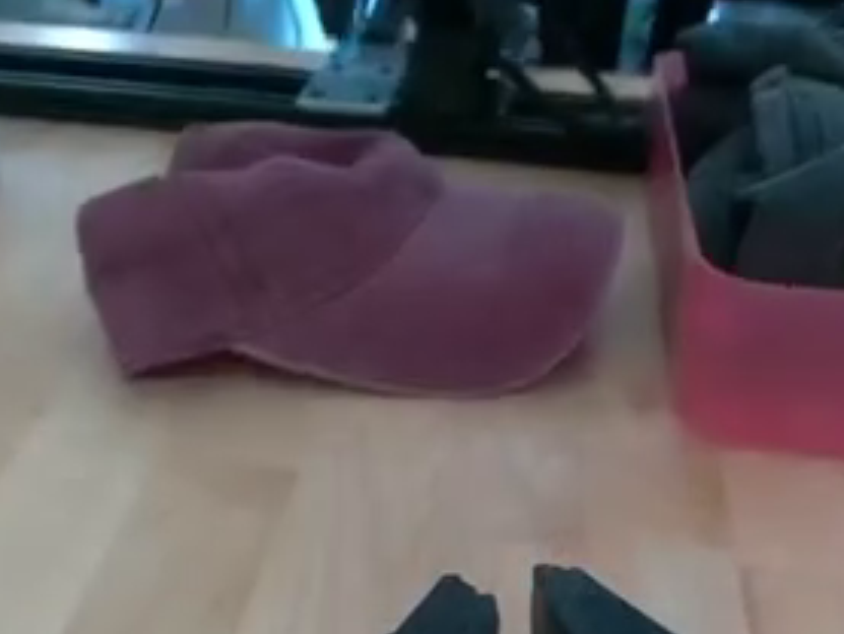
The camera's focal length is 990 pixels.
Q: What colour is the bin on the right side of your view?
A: Pinkish red
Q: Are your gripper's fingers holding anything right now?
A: No, they're empty
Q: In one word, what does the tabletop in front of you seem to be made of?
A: Wood
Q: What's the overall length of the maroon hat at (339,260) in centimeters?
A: 19.3 centimetres
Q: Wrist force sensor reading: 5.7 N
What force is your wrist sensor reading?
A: My wrist force sensor reads 5.7 N.
